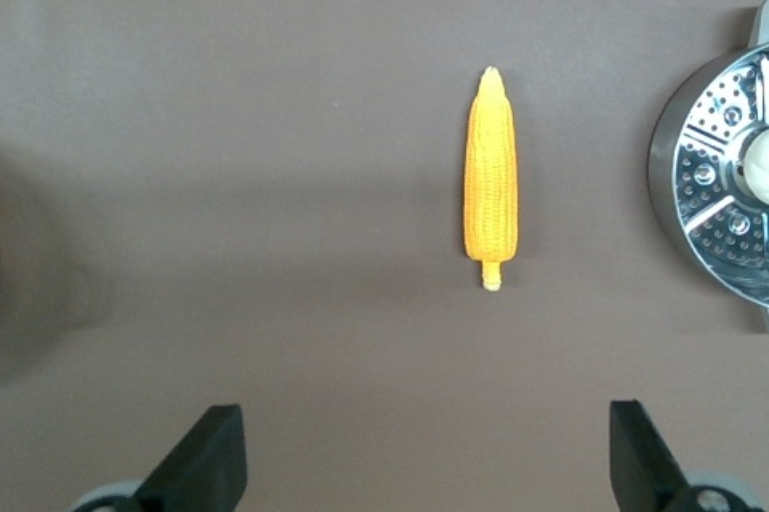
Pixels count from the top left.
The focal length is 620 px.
7 cm of clearance, enough for the corn?
Answer:
yep
Sanity check: how long is the corn really in centimetres? Roughly is fine.
Answer:
21
What distance separates the corn from the camera in centimetres? Roughly is fine.
Answer:
56
